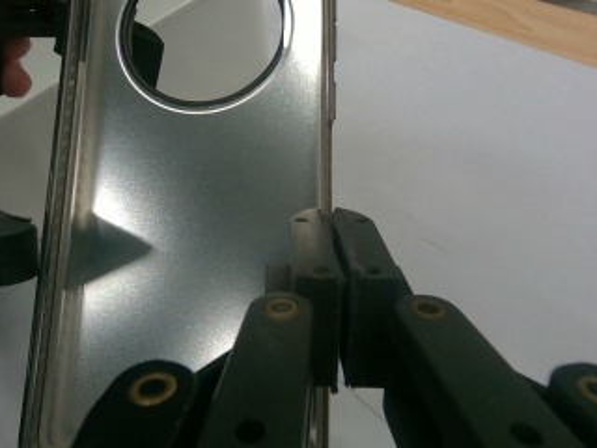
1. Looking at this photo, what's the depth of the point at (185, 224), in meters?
0.099
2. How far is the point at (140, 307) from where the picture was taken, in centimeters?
9.6
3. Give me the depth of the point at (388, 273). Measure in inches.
2.9
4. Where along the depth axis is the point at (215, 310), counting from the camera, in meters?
0.095
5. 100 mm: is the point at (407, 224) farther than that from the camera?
yes
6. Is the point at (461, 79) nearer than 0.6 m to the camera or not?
yes
